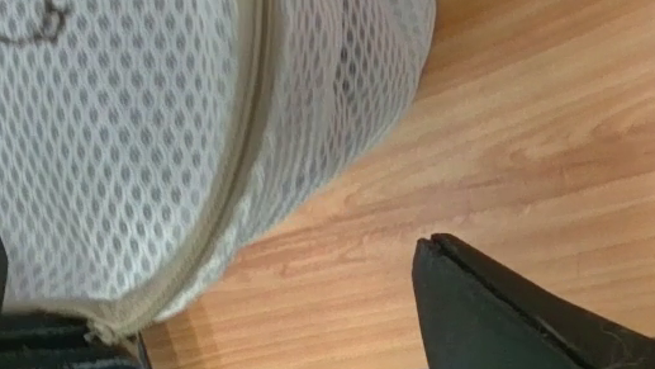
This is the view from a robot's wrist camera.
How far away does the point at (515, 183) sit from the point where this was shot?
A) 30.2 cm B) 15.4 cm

A

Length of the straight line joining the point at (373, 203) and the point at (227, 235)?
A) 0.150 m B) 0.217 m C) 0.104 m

A

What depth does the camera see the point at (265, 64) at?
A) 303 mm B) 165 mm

B

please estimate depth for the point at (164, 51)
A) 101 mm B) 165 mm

B

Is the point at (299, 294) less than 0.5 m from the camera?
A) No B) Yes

B

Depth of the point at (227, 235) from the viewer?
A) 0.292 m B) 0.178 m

B

